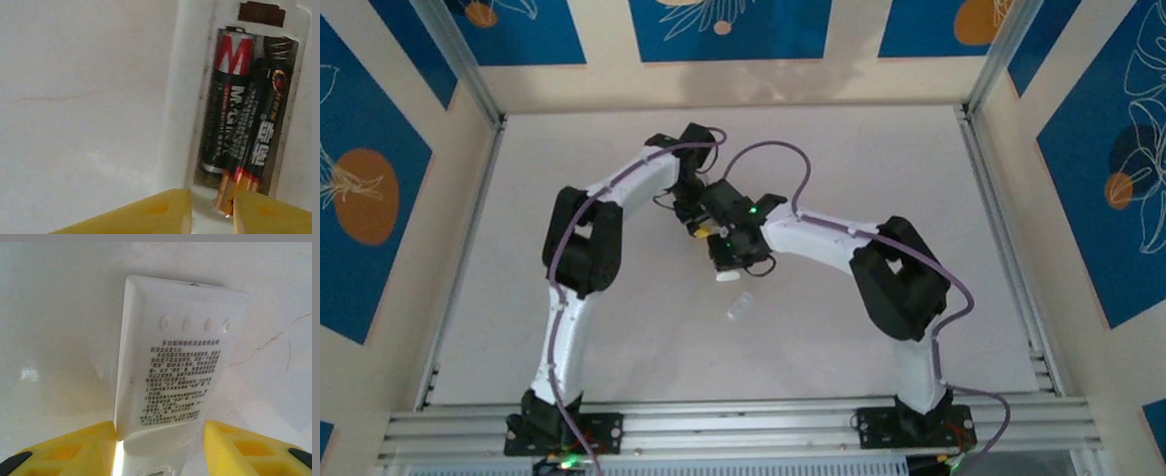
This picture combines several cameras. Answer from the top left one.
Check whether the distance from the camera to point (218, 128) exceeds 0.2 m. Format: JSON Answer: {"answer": false}
